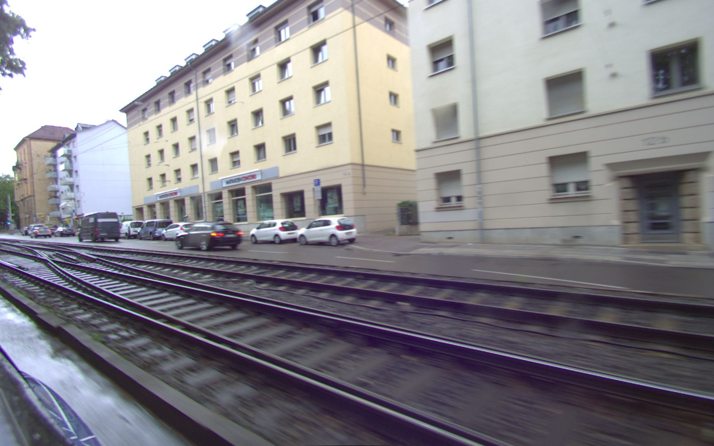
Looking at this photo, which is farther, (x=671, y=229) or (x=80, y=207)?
(x=80, y=207)

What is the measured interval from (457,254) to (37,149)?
99.0 meters

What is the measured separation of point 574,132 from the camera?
1342cm

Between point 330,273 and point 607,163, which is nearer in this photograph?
point 330,273

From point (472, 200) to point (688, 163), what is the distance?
695 centimetres

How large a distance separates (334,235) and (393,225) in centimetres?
897

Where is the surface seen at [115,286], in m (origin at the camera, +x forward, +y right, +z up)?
(9.46, -6.03, -1.60)

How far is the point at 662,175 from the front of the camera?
12499 mm

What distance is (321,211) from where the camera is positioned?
2732 cm

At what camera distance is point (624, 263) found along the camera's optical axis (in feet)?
33.9

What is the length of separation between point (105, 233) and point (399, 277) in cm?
3204

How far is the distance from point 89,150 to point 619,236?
81.0 meters

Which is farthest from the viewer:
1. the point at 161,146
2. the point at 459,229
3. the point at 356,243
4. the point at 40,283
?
the point at 161,146

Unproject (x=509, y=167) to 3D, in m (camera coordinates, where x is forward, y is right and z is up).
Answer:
(14.98, 6.39, 2.14)

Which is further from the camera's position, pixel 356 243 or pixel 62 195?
pixel 62 195

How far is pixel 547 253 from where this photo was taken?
12111 mm

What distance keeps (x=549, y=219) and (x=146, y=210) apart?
4622 centimetres

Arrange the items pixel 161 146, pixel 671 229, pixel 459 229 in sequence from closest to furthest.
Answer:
1. pixel 671 229
2. pixel 459 229
3. pixel 161 146

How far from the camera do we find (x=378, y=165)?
87.7 feet

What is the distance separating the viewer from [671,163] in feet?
39.1

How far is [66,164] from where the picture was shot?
73.0 metres

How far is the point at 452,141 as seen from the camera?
54.1 ft

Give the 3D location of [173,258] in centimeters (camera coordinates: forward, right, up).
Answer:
(1546, -741, -150)
